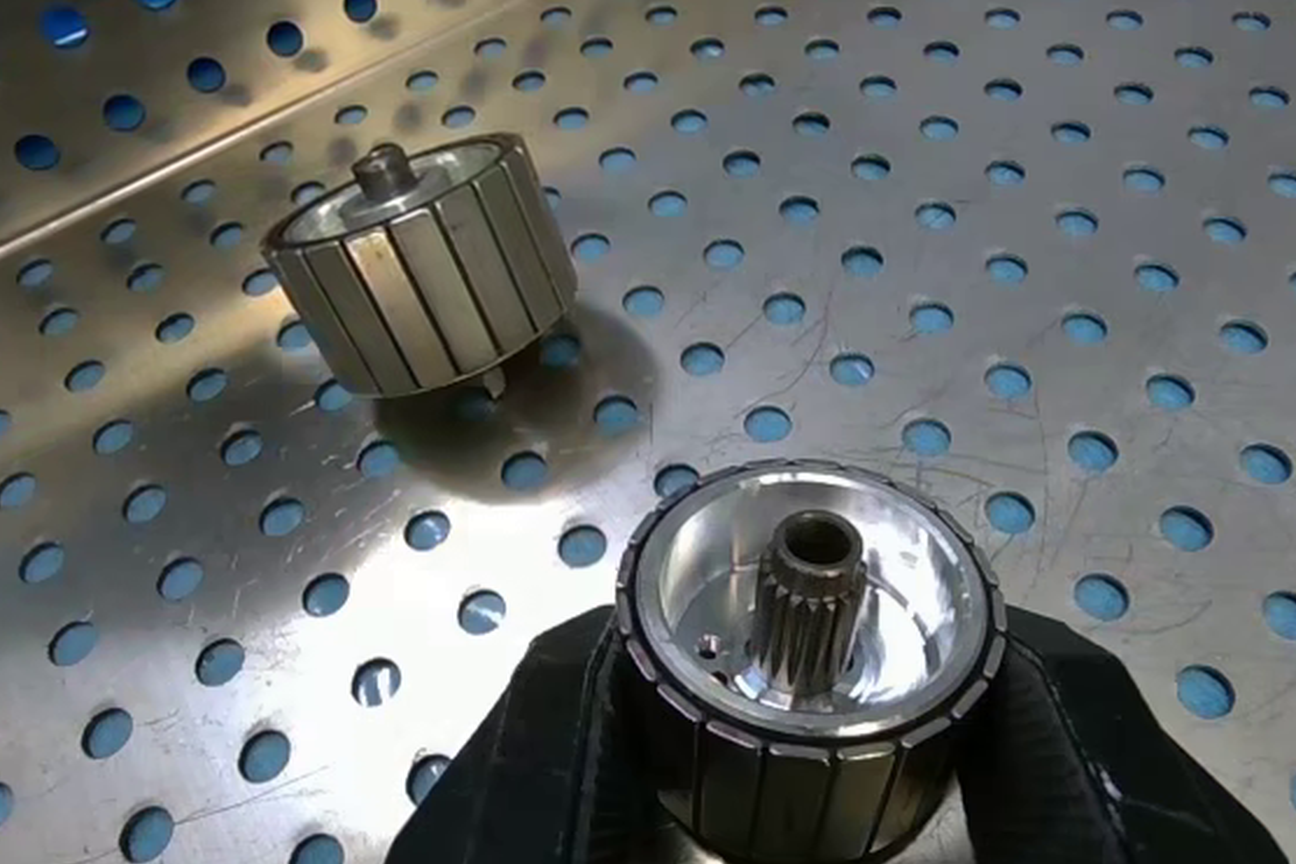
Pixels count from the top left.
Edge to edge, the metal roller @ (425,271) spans 37mm.
